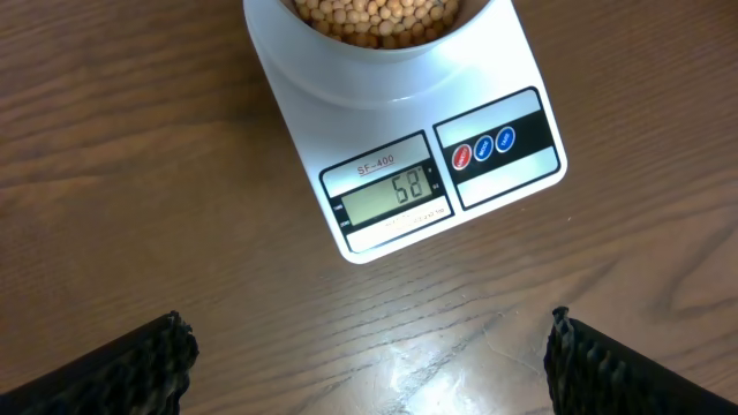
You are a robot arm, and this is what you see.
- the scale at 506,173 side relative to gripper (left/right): Right
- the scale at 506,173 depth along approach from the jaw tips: 0.144 metres
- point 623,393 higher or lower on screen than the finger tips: Lower
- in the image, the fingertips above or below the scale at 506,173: Below
